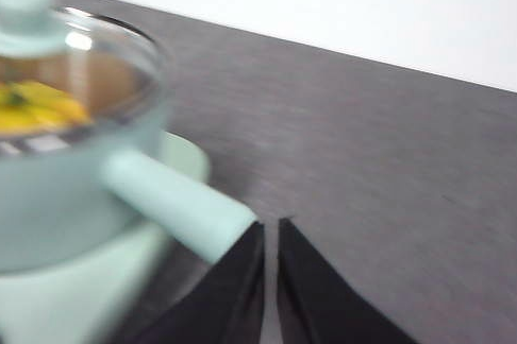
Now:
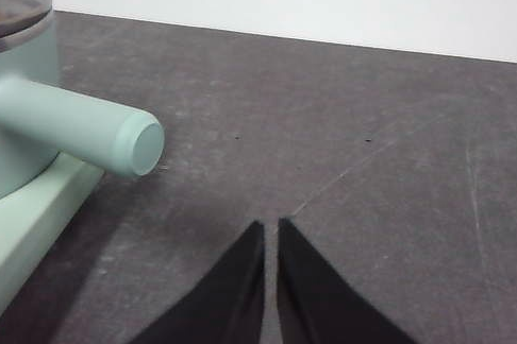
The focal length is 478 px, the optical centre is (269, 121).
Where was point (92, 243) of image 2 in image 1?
[173, 284]
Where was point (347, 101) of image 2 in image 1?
[429, 147]
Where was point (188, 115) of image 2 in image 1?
[269, 146]
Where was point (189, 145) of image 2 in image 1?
[268, 183]
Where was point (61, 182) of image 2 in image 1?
[153, 232]
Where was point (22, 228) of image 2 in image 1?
[120, 286]
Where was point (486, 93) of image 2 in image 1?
out of view
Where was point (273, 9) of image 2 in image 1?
[363, 31]
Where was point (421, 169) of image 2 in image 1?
[502, 243]
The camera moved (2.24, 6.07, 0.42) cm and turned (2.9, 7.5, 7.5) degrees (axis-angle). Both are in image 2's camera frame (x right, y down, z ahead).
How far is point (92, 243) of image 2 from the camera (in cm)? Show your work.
Same point in image 1: (173, 284)
Lens distortion: small
Without the rotation = (173, 284) rotated by (-2.9, -7.5, -7.5) degrees = (129, 334)
Parallax in y = 334 - 243 = 91 px
Pixels from centre = 334 - 121 = 213 px
Depth = (focal length * move down - pixels from centre * move ahead) / parallax = (478 * 6.07 - 213 * 0.42) / 91 = (2901.46 - 89.46) / 91 = 2812 / 91 = 30.9 cm
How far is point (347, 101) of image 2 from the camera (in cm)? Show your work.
Same point in image 1: (429, 147)
Lens distortion: small
Without the rotation = (429, 147) rotated by (-2.9, -7.5, -7.5) degrees = (366, 154)
Parallax in y = 154 - 101 = 53 px
Pixels from centre = 154 - 121 = 33 px
Depth = (focal length * move down - pixels from centre * move ahead) / parallax = (478 * 6.07 - 33 * 0.42) / 53 = (2901.46 - 13.86) / 53 = 2887.6 / 53 = 54.5 cm
